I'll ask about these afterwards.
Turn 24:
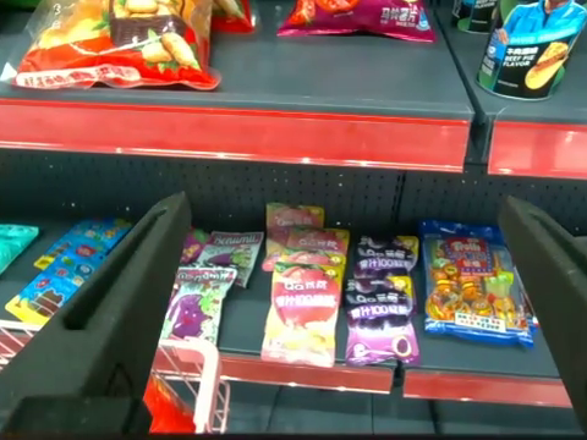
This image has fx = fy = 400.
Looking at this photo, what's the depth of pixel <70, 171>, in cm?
78
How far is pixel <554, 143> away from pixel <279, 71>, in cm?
24
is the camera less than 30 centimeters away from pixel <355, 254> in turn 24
no
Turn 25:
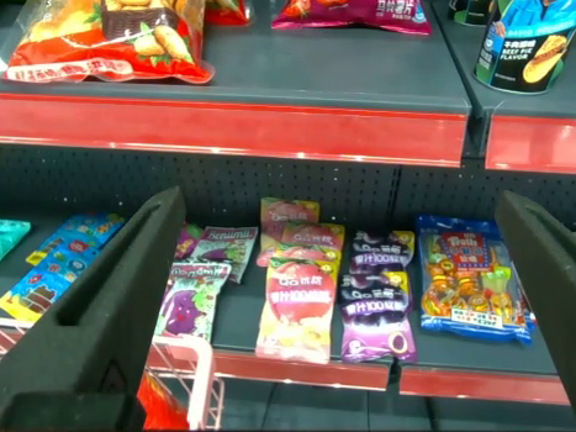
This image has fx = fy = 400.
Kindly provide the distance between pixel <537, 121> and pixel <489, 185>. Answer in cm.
44
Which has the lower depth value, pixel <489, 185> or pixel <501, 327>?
pixel <501, 327>
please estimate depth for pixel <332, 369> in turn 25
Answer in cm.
58
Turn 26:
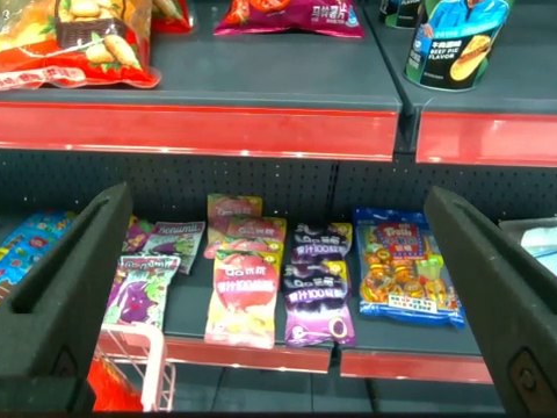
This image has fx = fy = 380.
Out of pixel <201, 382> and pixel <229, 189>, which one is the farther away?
pixel <201, 382>
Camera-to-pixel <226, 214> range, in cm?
78
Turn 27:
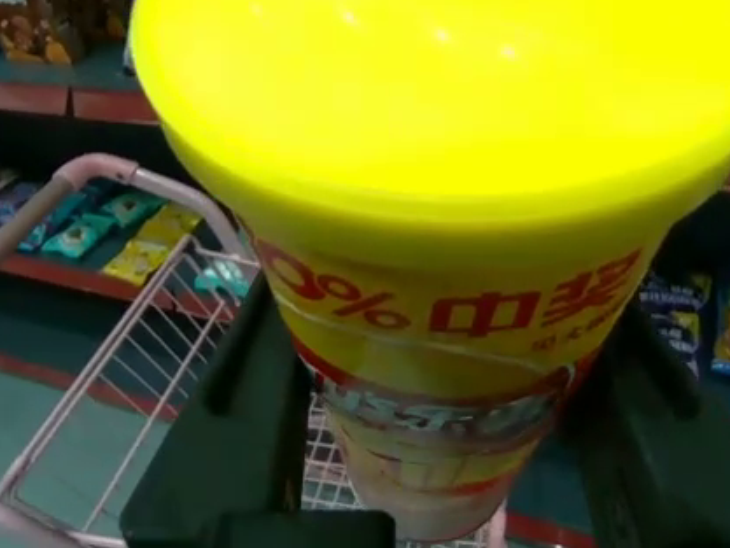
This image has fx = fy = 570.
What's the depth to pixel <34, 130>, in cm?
137
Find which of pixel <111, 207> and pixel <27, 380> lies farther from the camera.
pixel <27, 380>
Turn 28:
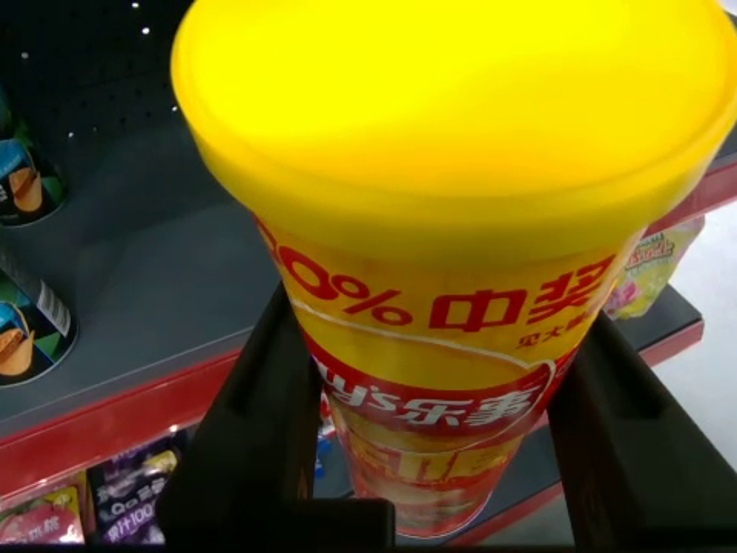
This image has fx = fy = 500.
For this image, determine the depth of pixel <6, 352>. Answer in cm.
30
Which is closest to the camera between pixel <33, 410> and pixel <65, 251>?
pixel <33, 410>
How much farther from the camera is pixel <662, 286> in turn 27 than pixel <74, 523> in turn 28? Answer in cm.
28
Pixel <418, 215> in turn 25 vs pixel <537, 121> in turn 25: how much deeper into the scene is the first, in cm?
46
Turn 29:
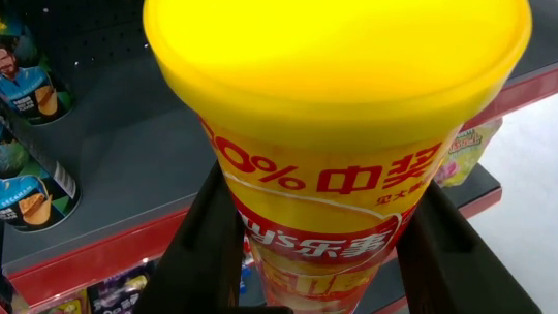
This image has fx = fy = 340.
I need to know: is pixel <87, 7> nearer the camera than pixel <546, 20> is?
yes
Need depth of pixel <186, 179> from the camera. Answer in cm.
35
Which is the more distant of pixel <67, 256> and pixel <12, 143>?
pixel <67, 256>
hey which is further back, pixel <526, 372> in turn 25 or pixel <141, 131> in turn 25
pixel <526, 372> in turn 25
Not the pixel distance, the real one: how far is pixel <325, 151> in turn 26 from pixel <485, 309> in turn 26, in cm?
23
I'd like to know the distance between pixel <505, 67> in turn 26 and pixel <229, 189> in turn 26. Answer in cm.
51
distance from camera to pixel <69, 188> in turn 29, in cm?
33
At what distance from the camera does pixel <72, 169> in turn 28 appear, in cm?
47
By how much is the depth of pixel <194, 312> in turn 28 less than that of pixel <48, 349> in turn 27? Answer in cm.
131
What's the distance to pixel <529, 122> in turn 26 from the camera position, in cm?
31
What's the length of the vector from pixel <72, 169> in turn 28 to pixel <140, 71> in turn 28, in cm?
11
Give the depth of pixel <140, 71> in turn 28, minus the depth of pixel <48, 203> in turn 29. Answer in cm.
17
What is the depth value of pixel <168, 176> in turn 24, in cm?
76
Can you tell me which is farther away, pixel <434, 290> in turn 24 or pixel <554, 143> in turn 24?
pixel <434, 290> in turn 24
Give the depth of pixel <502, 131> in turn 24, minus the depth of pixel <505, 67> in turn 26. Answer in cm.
-7
